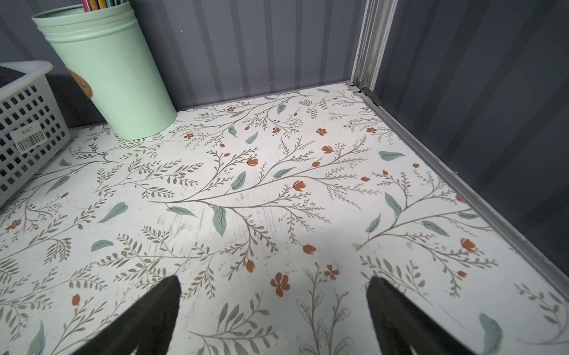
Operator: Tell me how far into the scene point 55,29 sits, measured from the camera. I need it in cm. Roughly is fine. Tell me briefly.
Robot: From where the picture was taken, point 55,29 is about 23 centimeters away.
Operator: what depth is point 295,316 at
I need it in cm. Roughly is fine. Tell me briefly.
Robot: In camera coordinates, point 295,316 has a depth of 16 centimeters.
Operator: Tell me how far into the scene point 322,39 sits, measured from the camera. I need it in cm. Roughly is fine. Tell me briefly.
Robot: The distance between the lens and point 322,39 is 40 centimeters.
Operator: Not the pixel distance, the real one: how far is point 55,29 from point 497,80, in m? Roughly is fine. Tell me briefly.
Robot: Measured point to point, point 55,29 and point 497,80 are 0.52 meters apart.
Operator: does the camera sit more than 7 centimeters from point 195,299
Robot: yes
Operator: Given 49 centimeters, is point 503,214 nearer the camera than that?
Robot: yes
